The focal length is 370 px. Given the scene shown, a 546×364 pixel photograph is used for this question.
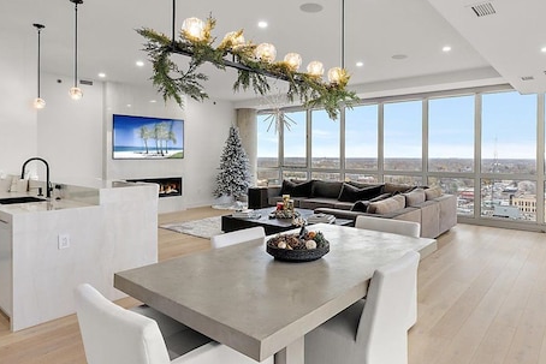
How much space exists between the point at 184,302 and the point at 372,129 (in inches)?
304

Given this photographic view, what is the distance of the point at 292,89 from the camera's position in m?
3.04

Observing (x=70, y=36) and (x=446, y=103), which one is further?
(x=446, y=103)

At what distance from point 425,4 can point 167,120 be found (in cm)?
684

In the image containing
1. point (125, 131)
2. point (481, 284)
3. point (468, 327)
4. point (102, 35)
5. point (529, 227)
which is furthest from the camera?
point (125, 131)

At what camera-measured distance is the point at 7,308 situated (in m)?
3.28

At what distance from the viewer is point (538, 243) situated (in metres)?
5.60

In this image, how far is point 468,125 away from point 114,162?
736 cm

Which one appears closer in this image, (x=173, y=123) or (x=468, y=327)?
(x=468, y=327)

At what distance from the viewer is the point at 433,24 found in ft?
13.3

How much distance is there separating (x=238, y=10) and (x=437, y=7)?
2031mm

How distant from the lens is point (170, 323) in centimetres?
196

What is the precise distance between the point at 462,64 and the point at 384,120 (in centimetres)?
268

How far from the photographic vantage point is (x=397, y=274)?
1.80 meters

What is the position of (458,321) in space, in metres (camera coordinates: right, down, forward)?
(1.56, 1.16, 3.07)

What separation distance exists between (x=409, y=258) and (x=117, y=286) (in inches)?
58.3

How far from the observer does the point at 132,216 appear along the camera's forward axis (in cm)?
382

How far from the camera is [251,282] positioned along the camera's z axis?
1.81m

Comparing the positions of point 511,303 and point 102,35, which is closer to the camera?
point 511,303

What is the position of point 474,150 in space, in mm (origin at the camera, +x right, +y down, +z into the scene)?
(4014, -622, 7092)

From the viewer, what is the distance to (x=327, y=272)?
1.95 metres

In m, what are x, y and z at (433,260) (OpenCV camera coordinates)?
(2.11, 1.02, 4.79)

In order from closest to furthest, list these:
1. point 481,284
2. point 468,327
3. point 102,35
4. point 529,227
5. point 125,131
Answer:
point 468,327, point 481,284, point 102,35, point 529,227, point 125,131
